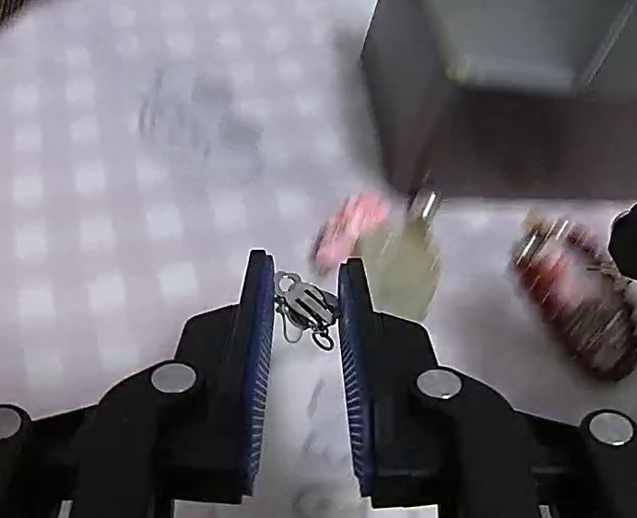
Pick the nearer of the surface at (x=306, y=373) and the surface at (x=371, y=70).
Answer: The surface at (x=306, y=373)
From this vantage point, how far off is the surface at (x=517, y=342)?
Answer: 20.0 centimetres
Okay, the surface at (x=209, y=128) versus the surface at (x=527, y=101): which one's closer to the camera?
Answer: The surface at (x=527, y=101)
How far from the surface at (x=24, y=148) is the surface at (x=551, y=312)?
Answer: 21.3 centimetres
